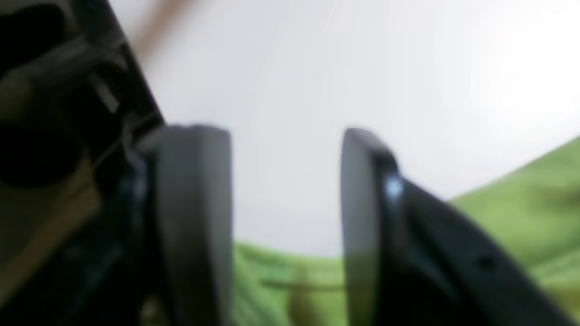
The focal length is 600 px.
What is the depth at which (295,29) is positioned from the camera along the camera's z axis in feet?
0.690

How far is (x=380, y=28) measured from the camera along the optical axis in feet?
0.669

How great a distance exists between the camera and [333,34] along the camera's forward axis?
0.207m

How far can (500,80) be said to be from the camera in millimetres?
189

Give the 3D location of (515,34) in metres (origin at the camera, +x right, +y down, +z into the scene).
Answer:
(0.071, -0.040, 0.194)

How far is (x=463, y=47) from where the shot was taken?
196mm

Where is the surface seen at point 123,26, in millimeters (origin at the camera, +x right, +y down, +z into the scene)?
(-62, -50, 226)

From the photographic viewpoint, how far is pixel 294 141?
0.639 ft

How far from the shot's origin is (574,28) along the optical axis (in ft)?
0.627

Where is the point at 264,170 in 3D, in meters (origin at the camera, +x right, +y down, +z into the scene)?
(-0.008, 0.003, 0.193)

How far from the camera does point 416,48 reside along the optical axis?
0.199 meters

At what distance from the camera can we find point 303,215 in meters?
0.184
